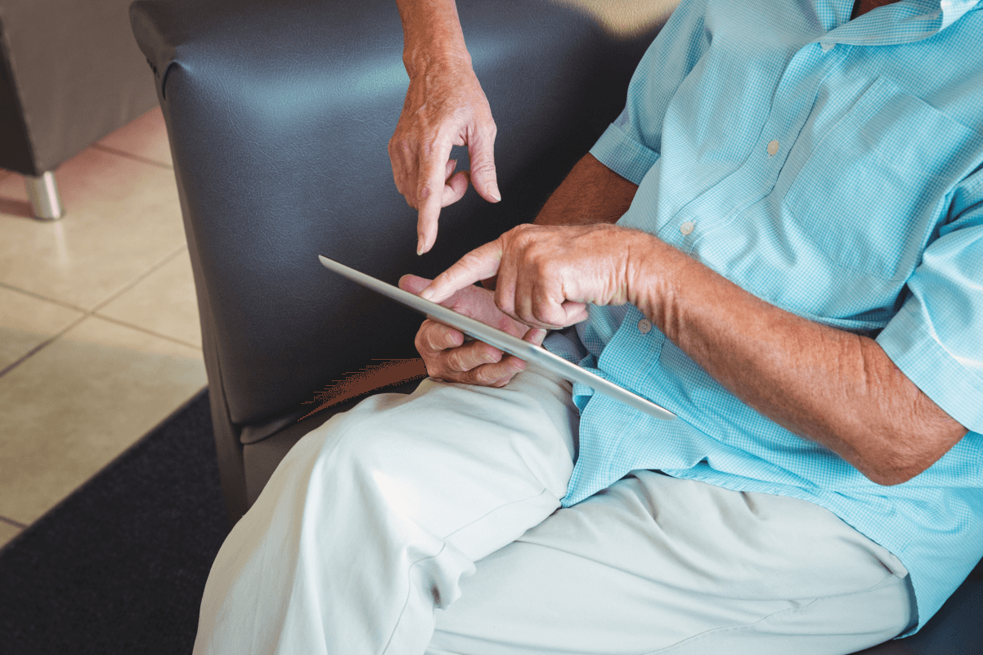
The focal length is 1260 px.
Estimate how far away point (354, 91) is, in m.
0.943
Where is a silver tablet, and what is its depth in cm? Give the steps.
Pixel: (500, 340)
Edge pixels: (317, 257), (675, 417)
Size in pixels = sqrt((675 - 317)^2 + (417 - 257)^2) = 392 px
True size ≈ 23.5 cm
Distance = focal length * true size / size in pixels = 1260 * 23.5 / 392 = 75.5 cm
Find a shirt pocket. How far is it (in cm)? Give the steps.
Pixel: (876, 184)
Edge pixels: (827, 258), (927, 103)
Size in pixels = sqrt((927 - 827)^2 + (258 - 103)^2) = 184 px
True size ≈ 12.3 cm
Distance = focal length * true size / size in pixels = 1260 * 12.3 / 184 = 84.2 cm
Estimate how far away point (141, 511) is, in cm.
124.6
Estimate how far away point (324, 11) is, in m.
0.949
